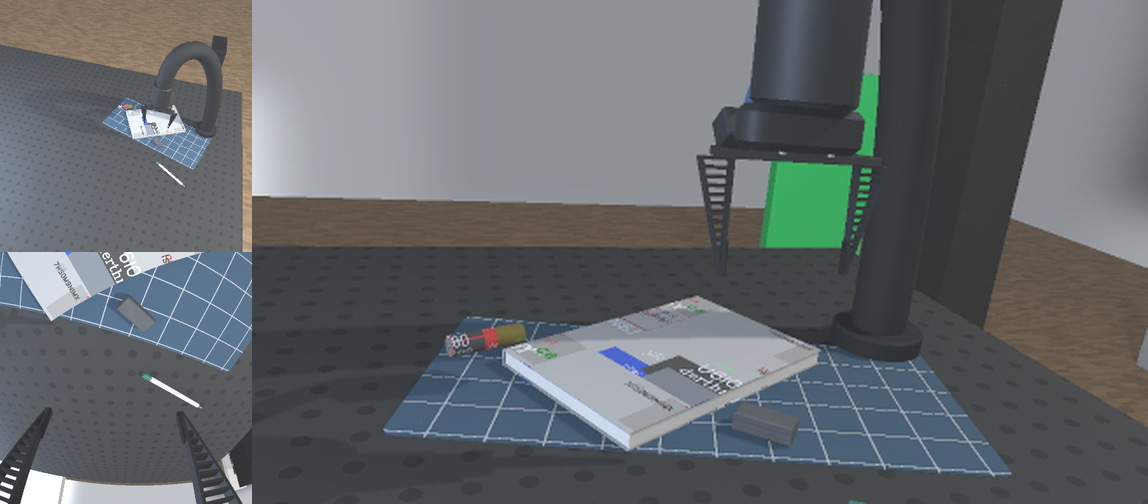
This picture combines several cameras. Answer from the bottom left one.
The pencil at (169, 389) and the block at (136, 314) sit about 13.8 centimetres from each other.
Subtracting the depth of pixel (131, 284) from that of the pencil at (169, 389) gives 9.2 centimetres.
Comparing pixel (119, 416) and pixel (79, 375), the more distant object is pixel (119, 416).
